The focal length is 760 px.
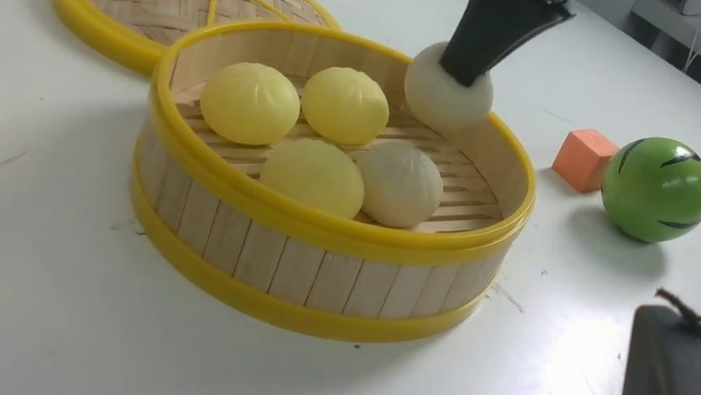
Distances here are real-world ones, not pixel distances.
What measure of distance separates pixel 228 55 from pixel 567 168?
0.926ft

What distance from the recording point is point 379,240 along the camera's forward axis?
347 millimetres

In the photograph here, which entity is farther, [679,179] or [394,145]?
[679,179]

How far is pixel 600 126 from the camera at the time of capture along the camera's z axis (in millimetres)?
738

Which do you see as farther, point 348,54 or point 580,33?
point 580,33

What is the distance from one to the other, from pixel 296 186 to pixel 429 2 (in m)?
0.549

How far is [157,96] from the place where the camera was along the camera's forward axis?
382 millimetres

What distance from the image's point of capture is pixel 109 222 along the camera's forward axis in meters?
0.393

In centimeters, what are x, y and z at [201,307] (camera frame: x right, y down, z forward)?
(-6.9, 5.1, 36.7)

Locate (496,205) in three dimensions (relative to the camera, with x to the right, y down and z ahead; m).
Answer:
(0.090, 0.005, 0.468)

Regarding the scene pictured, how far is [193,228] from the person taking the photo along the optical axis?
0.370 meters

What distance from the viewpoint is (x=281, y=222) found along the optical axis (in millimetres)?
345

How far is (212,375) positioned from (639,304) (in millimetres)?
292

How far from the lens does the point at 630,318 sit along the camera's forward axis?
474 millimetres

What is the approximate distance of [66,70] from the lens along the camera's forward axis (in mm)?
492

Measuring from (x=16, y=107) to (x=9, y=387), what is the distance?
195mm

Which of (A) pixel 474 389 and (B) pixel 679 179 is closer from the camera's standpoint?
(A) pixel 474 389
